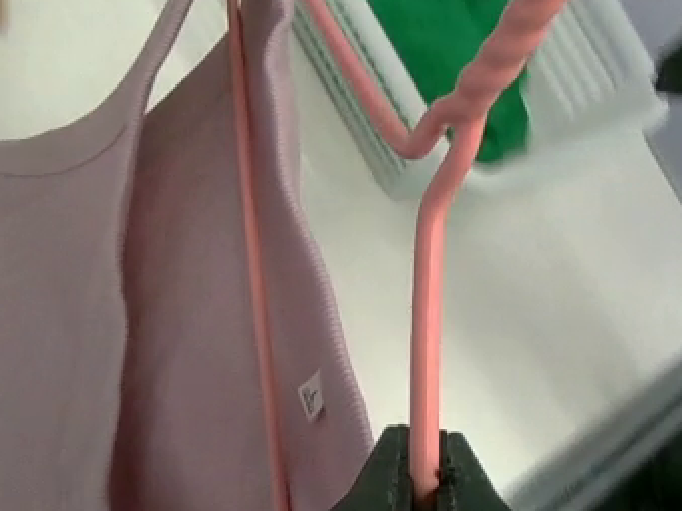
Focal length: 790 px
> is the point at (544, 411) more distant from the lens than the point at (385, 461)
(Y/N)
Y
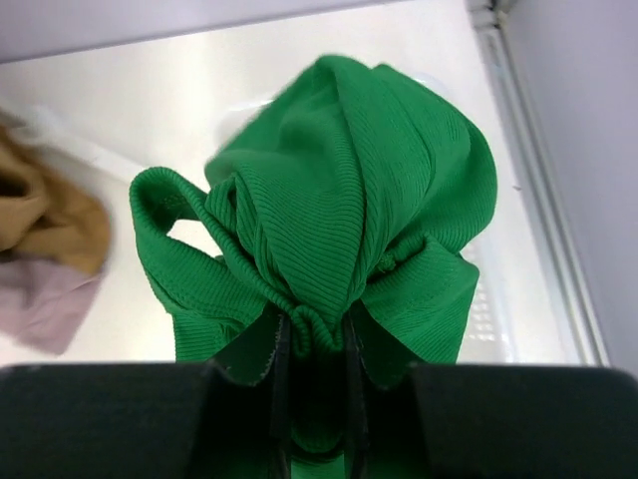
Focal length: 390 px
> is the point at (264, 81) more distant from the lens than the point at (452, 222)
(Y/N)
Y
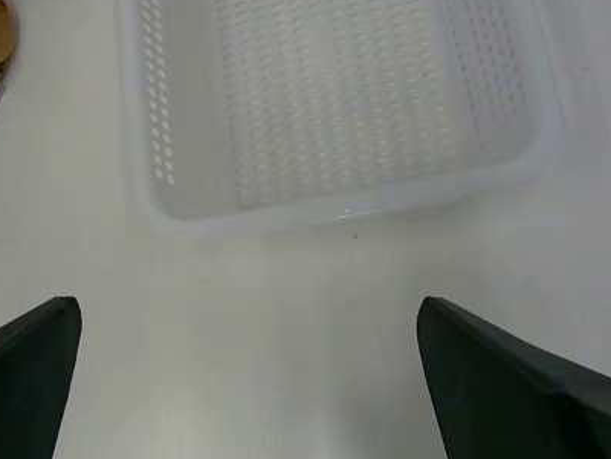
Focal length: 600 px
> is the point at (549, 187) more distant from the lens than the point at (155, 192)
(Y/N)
Y
